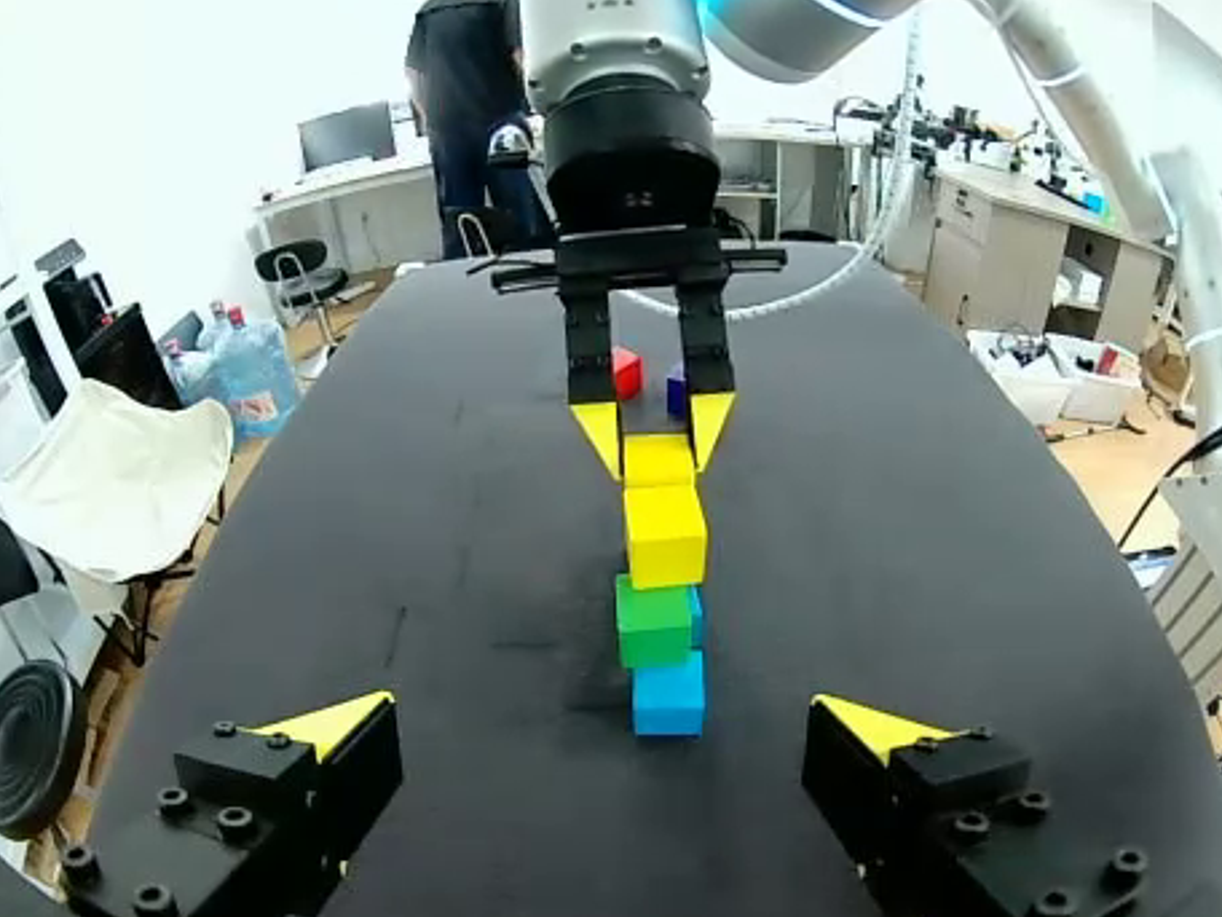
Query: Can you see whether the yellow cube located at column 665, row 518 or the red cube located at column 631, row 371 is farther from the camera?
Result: red cube
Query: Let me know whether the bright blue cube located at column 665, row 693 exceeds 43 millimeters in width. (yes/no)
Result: no
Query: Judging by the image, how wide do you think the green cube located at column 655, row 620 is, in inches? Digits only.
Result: 1.2
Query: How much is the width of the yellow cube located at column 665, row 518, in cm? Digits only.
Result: 3.1
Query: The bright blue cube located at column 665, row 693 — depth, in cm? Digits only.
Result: 23.0
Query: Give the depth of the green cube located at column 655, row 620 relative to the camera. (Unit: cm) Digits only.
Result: 22.4
